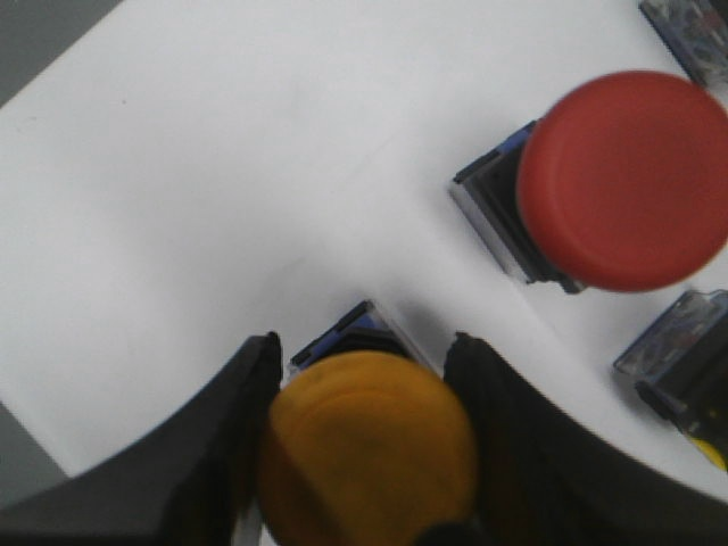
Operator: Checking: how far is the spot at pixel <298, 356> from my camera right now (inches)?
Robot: The spot at pixel <298, 356> appears at a camera distance of 6.5 in.
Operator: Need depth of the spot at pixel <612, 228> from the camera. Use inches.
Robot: The spot at pixel <612, 228> has a depth from the camera of 3.7 in.
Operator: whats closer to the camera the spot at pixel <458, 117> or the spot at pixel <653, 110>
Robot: Of the spot at pixel <458, 117> and the spot at pixel <653, 110>, the lower depth value goes to the spot at pixel <653, 110>.
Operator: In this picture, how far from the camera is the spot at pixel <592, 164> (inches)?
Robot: The camera is separated from the spot at pixel <592, 164> by 3.7 in.
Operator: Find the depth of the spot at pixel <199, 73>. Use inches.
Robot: By my estimate, the spot at pixel <199, 73> is 6.7 in from the camera.
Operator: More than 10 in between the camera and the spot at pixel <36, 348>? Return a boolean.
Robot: False
